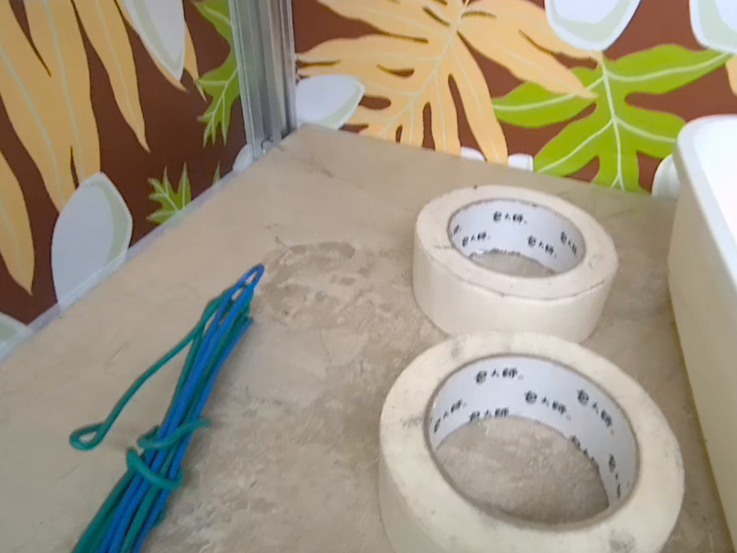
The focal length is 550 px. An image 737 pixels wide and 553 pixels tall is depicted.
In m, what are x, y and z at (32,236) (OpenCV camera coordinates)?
(-0.189, -0.019, 0.361)

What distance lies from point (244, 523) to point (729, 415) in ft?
0.607

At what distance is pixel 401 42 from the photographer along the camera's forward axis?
49.4cm

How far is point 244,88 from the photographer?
53.2 centimetres

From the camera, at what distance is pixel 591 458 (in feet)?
0.733

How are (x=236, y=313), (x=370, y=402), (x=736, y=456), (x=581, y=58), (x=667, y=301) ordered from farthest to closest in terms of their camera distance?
(x=581, y=58), (x=667, y=301), (x=236, y=313), (x=370, y=402), (x=736, y=456)

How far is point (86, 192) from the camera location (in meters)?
0.391

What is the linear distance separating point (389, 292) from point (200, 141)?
0.245 m

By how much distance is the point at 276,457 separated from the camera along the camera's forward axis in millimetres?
237

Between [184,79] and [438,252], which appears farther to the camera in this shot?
[184,79]

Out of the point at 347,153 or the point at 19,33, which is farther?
the point at 347,153

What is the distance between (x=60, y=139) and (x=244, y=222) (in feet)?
0.356

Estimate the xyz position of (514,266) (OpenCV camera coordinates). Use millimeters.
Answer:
(96, -6, 346)

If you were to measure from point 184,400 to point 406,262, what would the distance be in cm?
16.0

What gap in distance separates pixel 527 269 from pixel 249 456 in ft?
0.652

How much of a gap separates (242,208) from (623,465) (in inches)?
11.68

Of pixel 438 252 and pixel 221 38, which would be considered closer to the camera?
pixel 438 252

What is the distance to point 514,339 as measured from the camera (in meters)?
0.236

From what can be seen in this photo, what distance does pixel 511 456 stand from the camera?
23.1 centimetres

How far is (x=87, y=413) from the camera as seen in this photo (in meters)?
0.259

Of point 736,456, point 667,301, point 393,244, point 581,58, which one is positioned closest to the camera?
point 736,456

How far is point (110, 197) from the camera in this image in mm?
411

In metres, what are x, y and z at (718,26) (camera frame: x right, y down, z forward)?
(0.267, -0.179, 0.391)
